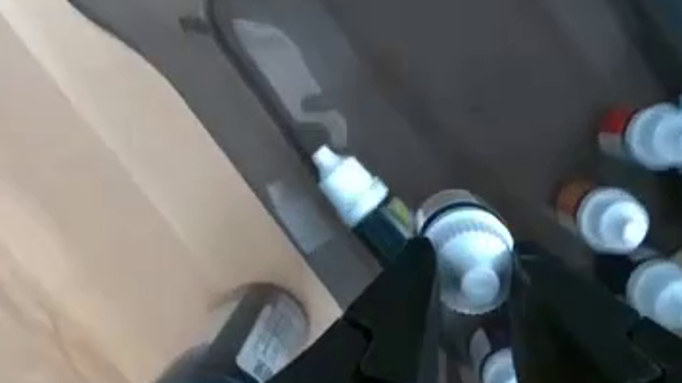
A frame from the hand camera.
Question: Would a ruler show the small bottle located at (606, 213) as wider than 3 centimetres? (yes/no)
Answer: No.

